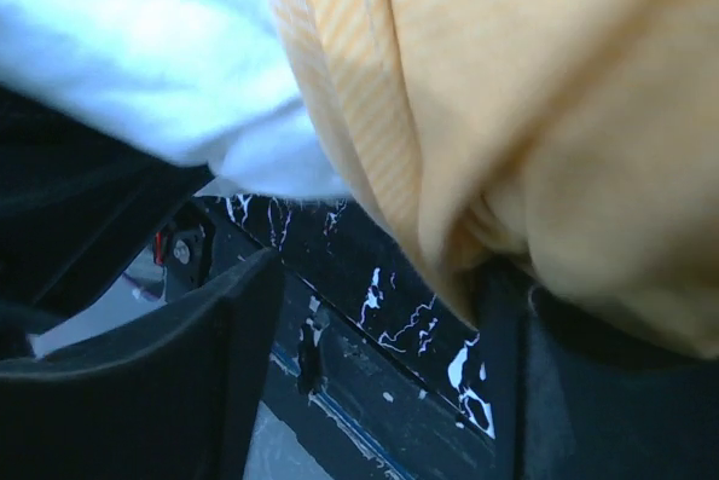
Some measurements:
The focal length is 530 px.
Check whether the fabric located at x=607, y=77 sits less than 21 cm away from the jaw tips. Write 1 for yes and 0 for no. 1
